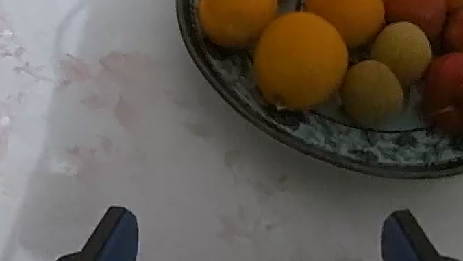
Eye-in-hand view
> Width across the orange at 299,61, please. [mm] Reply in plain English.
The width of the orange at 299,61 is 33 mm.
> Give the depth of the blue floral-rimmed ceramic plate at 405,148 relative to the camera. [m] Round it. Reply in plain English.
In this image, the depth of the blue floral-rimmed ceramic plate at 405,148 is roughly 0.15 m.
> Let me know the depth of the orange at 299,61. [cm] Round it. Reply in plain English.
The z-distance from the camera to the orange at 299,61 is 14 cm.
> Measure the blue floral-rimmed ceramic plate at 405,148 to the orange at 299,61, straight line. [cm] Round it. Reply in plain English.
Straight-line distance, the blue floral-rimmed ceramic plate at 405,148 to the orange at 299,61: 5 cm.
